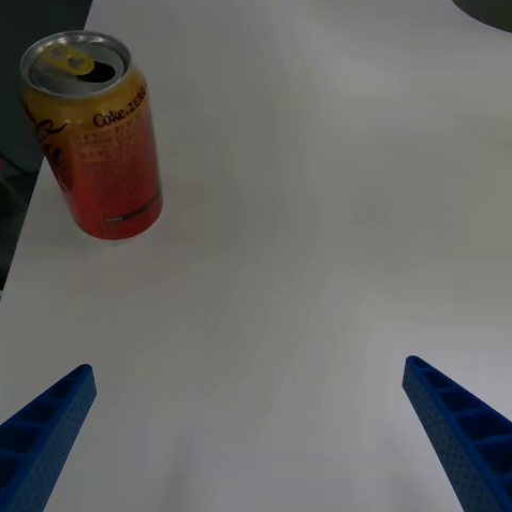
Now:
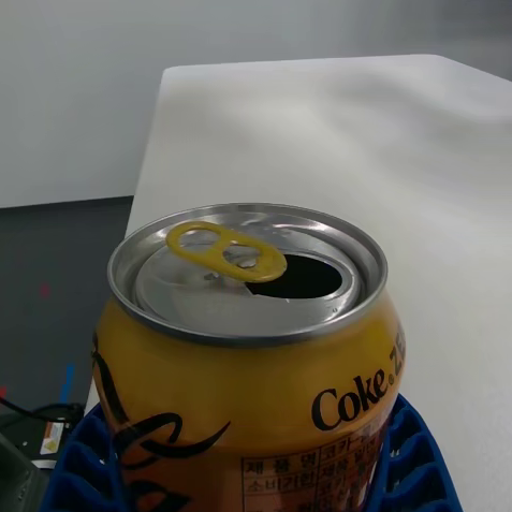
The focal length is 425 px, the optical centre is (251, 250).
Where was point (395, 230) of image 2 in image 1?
[289, 49]
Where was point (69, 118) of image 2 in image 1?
out of view
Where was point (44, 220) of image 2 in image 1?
out of view
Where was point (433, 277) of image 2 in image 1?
[296, 87]
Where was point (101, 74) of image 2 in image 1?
out of view
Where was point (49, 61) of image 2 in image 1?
out of view
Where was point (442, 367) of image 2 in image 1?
[268, 140]
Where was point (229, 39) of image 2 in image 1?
out of view
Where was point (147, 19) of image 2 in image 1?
out of view
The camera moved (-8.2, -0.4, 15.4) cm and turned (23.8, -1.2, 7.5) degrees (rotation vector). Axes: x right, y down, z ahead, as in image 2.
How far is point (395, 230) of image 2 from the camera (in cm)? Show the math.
Same point in image 1: (289, 49)
Lens distortion: small
With the camera's turn undone = (289, 49) rotated by (-23.8, 1.2, -7.5) degrees = (281, 235)
Shift in x = 281 - 395 = -114 px
Pixels from centre = 281 - 251 = 30 px
Depth = (focal length * move right - pixels from centre * move ahead) / shift = (425 * (-8.2) - 30 * 15.4) / (-114) = (-3485 - 462) / (-114) = -3947 / (-114) = 34.6 cm
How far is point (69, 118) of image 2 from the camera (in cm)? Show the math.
Same point in image 1: out of view, so can't triangulate
Estimated depth: about 193.6 cm
